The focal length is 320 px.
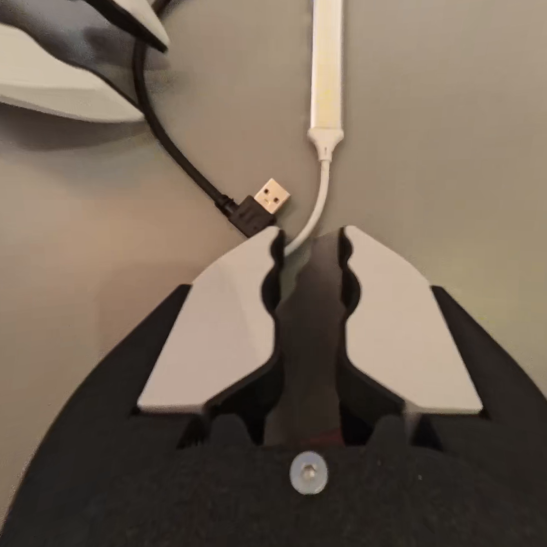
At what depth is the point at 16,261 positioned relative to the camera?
165 mm

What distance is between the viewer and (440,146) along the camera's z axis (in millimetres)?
139

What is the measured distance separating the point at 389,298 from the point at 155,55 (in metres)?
0.170

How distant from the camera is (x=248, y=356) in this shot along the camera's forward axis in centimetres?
7.5

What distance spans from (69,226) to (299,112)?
0.124m

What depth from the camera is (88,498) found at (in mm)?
56

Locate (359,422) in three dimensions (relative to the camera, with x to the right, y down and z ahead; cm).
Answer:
(3.8, 6.2, 13.5)

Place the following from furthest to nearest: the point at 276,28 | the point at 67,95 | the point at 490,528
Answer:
the point at 276,28 → the point at 67,95 → the point at 490,528

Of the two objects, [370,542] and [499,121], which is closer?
[370,542]

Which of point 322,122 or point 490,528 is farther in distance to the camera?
point 322,122

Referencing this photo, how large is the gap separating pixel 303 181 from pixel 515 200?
0.100 meters

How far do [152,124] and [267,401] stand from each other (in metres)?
0.139

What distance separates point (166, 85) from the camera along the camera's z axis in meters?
0.162

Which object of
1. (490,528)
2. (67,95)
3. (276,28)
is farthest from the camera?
(276,28)

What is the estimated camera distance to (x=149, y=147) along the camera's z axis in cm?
16.1

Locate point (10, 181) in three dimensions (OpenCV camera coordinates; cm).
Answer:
(-12.5, -4.6, 16.9)

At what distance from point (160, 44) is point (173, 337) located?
138 mm

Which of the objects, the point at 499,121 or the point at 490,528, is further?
the point at 499,121

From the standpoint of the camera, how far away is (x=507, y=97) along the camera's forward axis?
0.136m

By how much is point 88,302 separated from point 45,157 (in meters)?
0.076

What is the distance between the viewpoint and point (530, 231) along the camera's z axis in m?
0.130

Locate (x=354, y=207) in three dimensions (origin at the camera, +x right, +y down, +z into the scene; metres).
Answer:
(0.039, -0.032, 0.144)

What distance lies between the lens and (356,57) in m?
0.149
